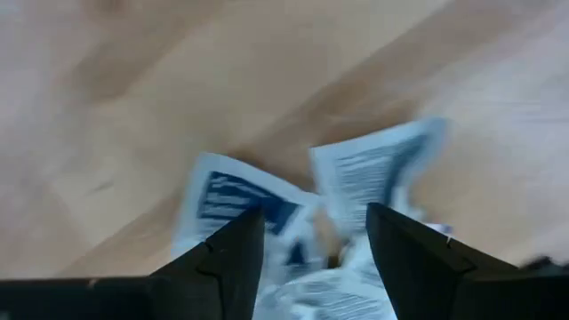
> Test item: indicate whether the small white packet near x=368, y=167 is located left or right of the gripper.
right
